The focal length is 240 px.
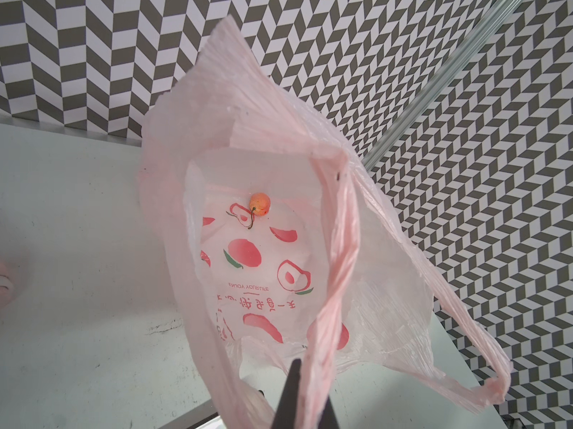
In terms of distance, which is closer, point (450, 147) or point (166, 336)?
point (166, 336)

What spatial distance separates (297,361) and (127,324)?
0.834ft

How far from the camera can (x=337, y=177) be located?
9.4 cm

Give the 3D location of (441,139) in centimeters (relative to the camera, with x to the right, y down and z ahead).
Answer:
(41.2, -18.3, 63.6)

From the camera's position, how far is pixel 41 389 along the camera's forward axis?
0.641 feet

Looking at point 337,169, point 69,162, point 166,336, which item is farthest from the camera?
point 69,162

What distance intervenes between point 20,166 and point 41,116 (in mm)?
86

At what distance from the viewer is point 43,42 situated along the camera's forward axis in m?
0.294

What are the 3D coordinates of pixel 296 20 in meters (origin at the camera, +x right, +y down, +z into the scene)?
(0.017, -0.280, 0.393)

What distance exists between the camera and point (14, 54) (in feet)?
0.954

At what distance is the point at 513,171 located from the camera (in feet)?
1.743

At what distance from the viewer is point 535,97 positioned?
0.506 meters

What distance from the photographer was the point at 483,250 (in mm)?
573

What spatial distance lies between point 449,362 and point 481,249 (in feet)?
0.880

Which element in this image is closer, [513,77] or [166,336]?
[166,336]

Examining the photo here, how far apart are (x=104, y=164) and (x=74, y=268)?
155 mm

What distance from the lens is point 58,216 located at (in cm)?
28.4

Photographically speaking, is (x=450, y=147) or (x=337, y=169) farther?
(x=450, y=147)

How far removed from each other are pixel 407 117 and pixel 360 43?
0.294 m

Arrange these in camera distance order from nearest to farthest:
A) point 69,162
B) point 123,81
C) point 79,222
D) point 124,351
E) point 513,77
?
point 124,351
point 79,222
point 69,162
point 123,81
point 513,77

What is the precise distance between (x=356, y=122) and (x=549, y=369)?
0.678 metres

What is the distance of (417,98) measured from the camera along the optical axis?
654 millimetres

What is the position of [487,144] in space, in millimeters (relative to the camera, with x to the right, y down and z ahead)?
(479, -156, 566)
